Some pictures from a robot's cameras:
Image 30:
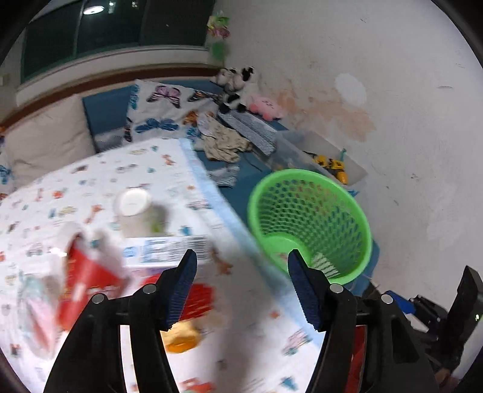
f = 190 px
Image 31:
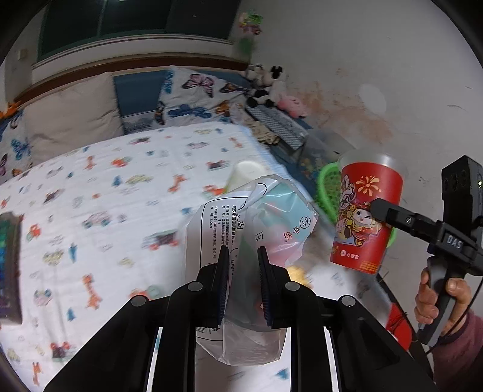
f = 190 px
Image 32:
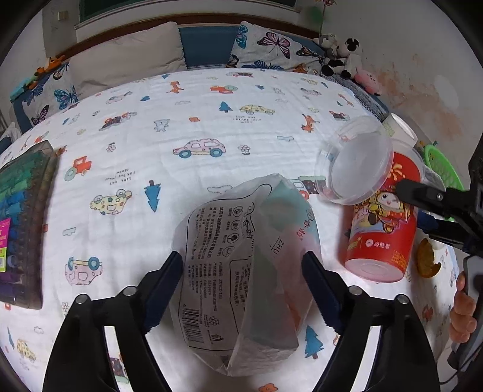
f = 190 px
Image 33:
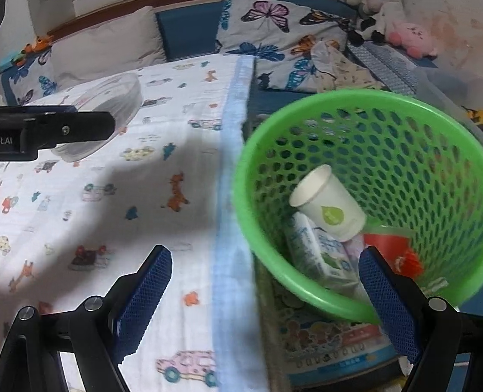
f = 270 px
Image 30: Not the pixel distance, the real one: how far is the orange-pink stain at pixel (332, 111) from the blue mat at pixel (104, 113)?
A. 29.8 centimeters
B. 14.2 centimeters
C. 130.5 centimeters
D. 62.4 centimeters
C. 130.5 centimeters

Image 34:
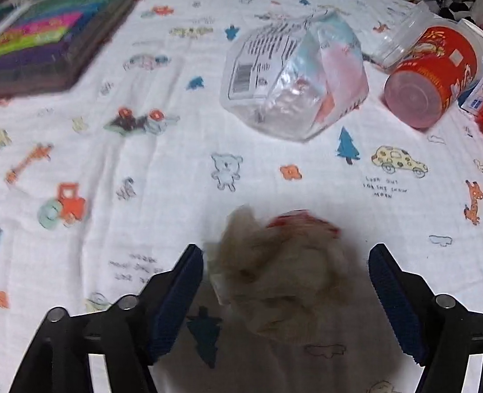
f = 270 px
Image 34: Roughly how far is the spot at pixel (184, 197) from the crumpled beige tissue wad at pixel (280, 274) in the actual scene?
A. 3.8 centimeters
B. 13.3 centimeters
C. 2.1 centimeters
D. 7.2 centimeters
D. 7.2 centimeters

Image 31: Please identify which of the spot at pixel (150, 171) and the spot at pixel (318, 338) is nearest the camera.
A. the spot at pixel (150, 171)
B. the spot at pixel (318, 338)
B. the spot at pixel (318, 338)

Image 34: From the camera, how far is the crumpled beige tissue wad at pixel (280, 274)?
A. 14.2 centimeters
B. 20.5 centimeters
A. 14.2 centimeters

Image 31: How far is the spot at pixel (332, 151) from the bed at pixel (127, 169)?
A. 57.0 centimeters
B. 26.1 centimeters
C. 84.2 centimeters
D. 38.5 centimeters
C. 84.2 centimeters

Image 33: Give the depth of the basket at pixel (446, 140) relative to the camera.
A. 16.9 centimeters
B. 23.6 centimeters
B. 23.6 centimeters

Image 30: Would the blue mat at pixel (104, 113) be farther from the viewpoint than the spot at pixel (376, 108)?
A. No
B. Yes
B. Yes

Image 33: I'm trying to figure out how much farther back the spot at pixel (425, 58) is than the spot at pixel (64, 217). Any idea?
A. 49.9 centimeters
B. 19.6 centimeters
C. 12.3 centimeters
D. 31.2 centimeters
A. 49.9 centimeters

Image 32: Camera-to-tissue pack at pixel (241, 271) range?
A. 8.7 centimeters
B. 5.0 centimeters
A. 8.7 centimeters

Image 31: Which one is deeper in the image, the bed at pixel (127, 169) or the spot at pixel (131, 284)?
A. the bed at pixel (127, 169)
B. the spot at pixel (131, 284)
A. the bed at pixel (127, 169)

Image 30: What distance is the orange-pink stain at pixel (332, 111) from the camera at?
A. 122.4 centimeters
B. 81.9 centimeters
B. 81.9 centimeters

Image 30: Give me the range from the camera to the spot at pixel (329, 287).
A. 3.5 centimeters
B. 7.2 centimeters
B. 7.2 centimeters

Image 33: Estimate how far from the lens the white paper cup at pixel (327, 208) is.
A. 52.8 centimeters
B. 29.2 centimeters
B. 29.2 centimeters

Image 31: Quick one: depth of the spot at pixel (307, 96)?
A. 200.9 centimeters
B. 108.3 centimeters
B. 108.3 centimeters

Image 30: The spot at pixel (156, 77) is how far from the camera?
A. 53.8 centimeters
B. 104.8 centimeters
B. 104.8 centimeters

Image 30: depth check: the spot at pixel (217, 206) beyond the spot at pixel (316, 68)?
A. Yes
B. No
B. No

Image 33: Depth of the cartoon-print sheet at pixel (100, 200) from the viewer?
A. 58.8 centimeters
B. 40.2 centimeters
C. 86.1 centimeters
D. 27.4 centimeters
D. 27.4 centimeters

